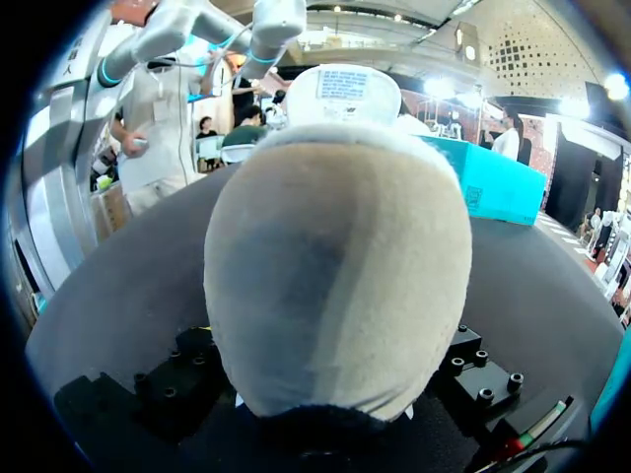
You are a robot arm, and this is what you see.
Prompt: From this vantage point, how far off is point column 466, row 106? Reply in plain English.
Response: The distance between the camera and point column 466, row 106 comes out to 3.427 m.

Prompt: quick check: point column 173, row 152 or point column 489, row 184 closer to cam? Reply in plain English.
Response: Of point column 489, row 184 and point column 173, row 152, the one nearer the lens is point column 489, row 184.

Prompt: Could you tell me how far apart point column 435, row 93 and point column 466, row 106 really are? Reply in plain English.
Response: Straight-line distance, point column 435, row 93 to point column 466, row 106: 0.865 m.

Prompt: Depth estimate for point column 248, row 340, please. Reply in plain English.
Response: Judging by eye, point column 248, row 340 is 0.042 m from the camera.

Prompt: Range to point column 435, row 93? Reply in plain English.
Response: Point column 435, row 93 is at a depth of 3.666 m.

